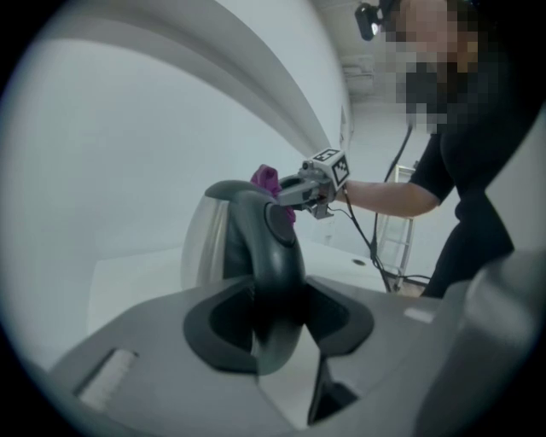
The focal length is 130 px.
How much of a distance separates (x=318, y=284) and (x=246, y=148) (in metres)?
0.48

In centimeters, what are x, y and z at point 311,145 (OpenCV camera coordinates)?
(27.4, -50.1, 83.7)

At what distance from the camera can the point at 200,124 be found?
286 mm

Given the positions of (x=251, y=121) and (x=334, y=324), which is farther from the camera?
(x=251, y=121)

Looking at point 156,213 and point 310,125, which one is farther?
point 310,125

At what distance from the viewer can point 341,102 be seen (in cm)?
90.0

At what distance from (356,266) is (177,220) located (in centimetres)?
70.7

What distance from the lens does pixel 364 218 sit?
1.39 metres

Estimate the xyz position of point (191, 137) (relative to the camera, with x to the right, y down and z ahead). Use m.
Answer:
(-0.227, -0.213, 0.285)

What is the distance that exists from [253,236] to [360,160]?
186.6 centimetres

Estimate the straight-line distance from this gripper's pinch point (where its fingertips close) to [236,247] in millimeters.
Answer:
48

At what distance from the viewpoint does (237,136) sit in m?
0.39

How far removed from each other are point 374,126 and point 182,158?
2145 millimetres

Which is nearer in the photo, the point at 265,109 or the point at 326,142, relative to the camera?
the point at 265,109

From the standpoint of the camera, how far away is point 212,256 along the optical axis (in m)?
0.11

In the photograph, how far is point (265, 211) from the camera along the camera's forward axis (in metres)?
0.10

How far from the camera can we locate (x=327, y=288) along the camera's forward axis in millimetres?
77

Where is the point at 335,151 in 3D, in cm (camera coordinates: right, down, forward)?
(13.3, -13.7, 24.4)

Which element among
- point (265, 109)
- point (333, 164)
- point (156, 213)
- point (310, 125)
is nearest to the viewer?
point (333, 164)

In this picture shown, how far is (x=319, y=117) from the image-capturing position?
0.53 m

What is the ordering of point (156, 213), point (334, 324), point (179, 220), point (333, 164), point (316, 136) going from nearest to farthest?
point (334, 324)
point (333, 164)
point (156, 213)
point (179, 220)
point (316, 136)

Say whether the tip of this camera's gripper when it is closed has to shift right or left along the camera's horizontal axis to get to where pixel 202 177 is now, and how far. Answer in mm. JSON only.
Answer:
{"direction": "left", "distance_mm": 227}

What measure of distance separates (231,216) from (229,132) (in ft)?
1.27

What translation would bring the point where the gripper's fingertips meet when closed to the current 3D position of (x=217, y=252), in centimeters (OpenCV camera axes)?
(-6.1, -1.8, 0.2)

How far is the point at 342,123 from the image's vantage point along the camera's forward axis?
1.10 m

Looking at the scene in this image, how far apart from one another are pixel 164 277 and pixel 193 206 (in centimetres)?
23.0

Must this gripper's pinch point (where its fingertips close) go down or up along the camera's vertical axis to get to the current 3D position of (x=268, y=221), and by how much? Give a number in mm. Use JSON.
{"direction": "up", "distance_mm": 48}
